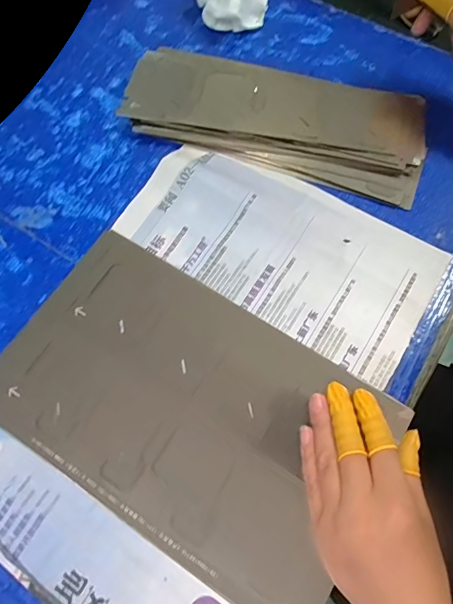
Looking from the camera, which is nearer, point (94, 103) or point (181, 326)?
point (181, 326)

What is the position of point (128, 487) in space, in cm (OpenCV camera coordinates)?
(-6.8, 13.3, 30.1)

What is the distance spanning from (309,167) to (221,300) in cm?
15.0

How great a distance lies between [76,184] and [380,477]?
36.2cm

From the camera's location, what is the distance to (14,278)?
0.374m

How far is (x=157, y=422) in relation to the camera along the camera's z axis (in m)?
0.316

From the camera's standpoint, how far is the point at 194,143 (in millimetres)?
394

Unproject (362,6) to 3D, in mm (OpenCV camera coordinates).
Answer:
(155, -334, 437)

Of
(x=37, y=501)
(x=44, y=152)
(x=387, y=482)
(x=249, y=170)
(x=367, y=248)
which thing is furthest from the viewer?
(x=44, y=152)

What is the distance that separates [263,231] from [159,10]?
1.014 feet

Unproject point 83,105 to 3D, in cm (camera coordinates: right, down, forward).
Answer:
(-14.5, -20.3, 43.2)

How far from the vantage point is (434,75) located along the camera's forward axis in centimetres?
39.3

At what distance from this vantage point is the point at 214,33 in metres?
0.445

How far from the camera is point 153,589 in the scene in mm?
275

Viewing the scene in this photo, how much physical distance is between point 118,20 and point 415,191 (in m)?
0.381

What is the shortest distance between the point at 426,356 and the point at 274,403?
0.422ft

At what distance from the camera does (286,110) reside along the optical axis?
1.249 ft

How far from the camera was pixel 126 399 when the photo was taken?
325mm

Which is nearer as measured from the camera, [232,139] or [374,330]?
[374,330]

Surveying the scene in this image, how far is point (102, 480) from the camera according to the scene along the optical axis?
30.5 centimetres

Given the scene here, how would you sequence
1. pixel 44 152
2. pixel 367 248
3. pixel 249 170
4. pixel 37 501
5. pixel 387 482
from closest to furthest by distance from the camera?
pixel 387 482
pixel 37 501
pixel 367 248
pixel 249 170
pixel 44 152

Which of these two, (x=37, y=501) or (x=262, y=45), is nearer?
(x=37, y=501)

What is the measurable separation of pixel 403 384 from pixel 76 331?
268 mm
